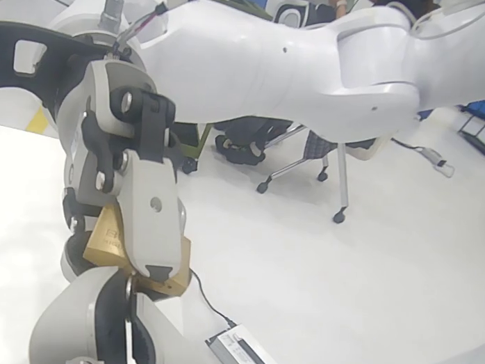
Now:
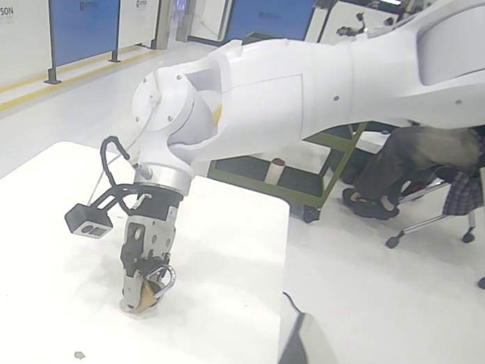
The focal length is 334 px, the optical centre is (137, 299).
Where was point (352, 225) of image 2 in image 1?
[226, 172]
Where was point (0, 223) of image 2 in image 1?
out of view
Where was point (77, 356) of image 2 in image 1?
out of view
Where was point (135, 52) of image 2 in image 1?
out of view
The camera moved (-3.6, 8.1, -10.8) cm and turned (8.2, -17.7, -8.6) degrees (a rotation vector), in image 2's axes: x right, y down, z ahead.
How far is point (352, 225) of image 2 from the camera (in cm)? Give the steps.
Match in image 1: (226, 172)
Lens distortion: too large to triangulate
Depth ≈ 196.7 cm
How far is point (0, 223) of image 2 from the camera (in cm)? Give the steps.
Match in image 1: out of view, so can't triangulate
Depth ≈ 58.5 cm
